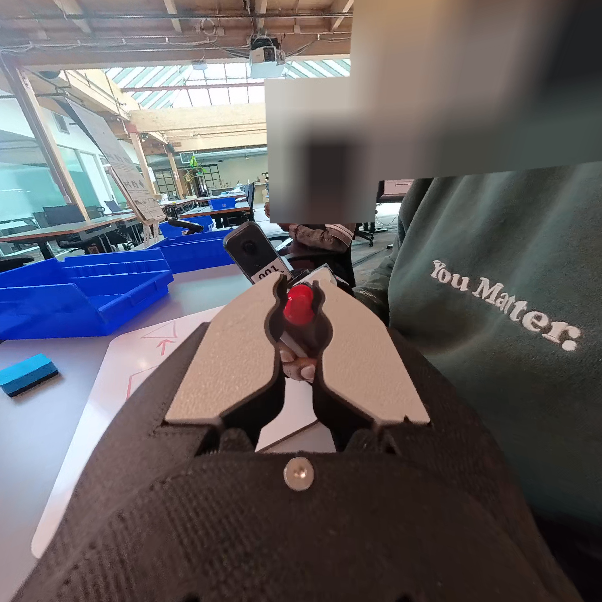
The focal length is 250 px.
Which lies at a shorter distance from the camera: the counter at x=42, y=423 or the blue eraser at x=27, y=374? The counter.
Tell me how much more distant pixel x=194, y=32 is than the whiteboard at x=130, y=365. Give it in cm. 351.9 centimetres.
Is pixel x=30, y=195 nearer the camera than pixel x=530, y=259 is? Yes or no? No.
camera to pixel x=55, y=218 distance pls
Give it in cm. 402.4 centimetres.
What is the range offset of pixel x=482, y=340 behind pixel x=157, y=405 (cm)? 11.1 centimetres.
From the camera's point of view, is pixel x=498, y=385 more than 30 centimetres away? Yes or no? No.
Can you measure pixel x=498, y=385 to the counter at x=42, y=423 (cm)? 42.4 centimetres.
